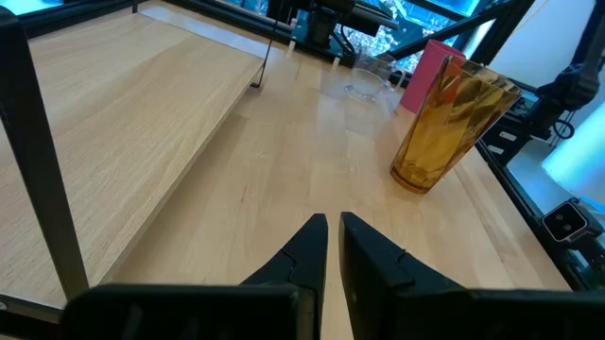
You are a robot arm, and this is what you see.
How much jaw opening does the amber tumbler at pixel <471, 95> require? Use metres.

approximately 0.075 metres

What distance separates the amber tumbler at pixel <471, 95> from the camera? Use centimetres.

approximately 31.9 centimetres

